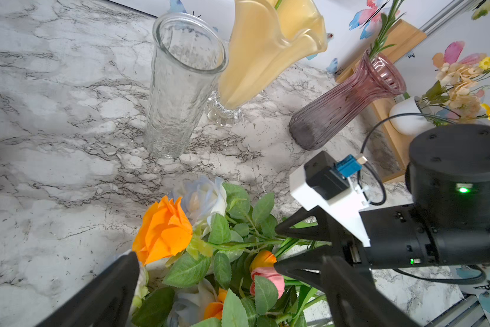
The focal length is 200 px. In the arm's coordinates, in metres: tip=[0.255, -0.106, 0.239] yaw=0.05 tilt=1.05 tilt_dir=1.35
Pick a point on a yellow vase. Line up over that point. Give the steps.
Yellow vase: at (275, 37)
Going straight down, the gripper lands at: (173, 270)
Gap right in the image ~ 0.060 m
Gap up in the image ~ 0.215 m
Image right, in the arm's axes = (cos(yaw), sin(yaw)) = (cos(0.05), sin(0.05)) = (0.999, 0.050)
Image up, in the arm's axes = (-sin(yaw), cos(yaw)) = (-0.050, 0.999)
Move = gap right * image right + gap up * image up = 0.060 * (0.999, 0.050) + 0.215 * (-0.050, 0.999) = (0.049, 0.218) m
Goal = tip + move = (0.255, -0.106) + (0.049, 0.218) = (0.304, 0.112) m
Length of the move = sqrt(0.049**2 + 0.218**2) = 0.223 m
Lined up before moving (within 0.02 m)? 0.223 >= 0.02, so no
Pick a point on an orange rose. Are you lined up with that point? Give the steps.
Orange rose: at (164, 235)
Going straight down, the gripper lands at: (173, 270)
Gap right in the image ~ -0.016 m
Gap up in the image ~ 0.029 m
Image right, in the arm's axes = (cos(yaw), sin(yaw)) = (cos(0.05), sin(0.05)) = (0.999, 0.050)
Image up, in the arm's axes = (-sin(yaw), cos(yaw)) = (-0.050, 0.999)
Move = gap right * image right + gap up * image up = -0.016 * (0.999, 0.050) + 0.029 * (-0.050, 0.999) = (-0.017, 0.028) m
Goal = tip + move = (0.255, -0.106) + (-0.017, 0.028) = (0.238, -0.078) m
Length of the move = sqrt((-0.017)**2 + 0.028**2) = 0.033 m
Lined up (within 0.02 m)? 0.033 >= 0.02, so no
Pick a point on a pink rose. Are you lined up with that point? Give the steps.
Pink rose: at (267, 272)
Going straight down, the gripper lands at: (173, 270)
Gap right in the image ~ 0.106 m
Gap up in the image ~ -0.001 m
Image right, in the arm's axes = (cos(yaw), sin(yaw)) = (cos(0.05), sin(0.05)) = (0.999, 0.050)
Image up, in the arm's axes = (-sin(yaw), cos(yaw)) = (-0.050, 0.999)
Move = gap right * image right + gap up * image up = 0.106 * (0.999, 0.050) + (-0.001) * (-0.050, 0.999) = (0.106, 0.004) m
Goal = tip + move = (0.255, -0.106) + (0.106, 0.004) = (0.361, -0.102) m
Length of the move = sqrt(0.106**2 + 0.004**2) = 0.106 m
Lined up (within 0.02 m)? 0.106 >= 0.02, so no
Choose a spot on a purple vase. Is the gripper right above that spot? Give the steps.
Purple vase: at (375, 82)
Going straight down, the gripper lands at: (173, 270)
Gap right in the image ~ 0.274 m
Gap up in the image ~ 0.256 m
Image right, in the arm's axes = (cos(yaw), sin(yaw)) = (cos(0.05), sin(0.05)) = (0.999, 0.050)
Image up, in the arm's axes = (-sin(yaw), cos(yaw)) = (-0.050, 0.999)
Move = gap right * image right + gap up * image up = 0.274 * (0.999, 0.050) + 0.256 * (-0.050, 0.999) = (0.261, 0.269) m
Goal = tip + move = (0.255, -0.106) + (0.261, 0.269) = (0.516, 0.163) m
Length of the move = sqrt(0.261**2 + 0.269**2) = 0.375 m
Lined up (within 0.02 m)? 0.375 >= 0.02, so no
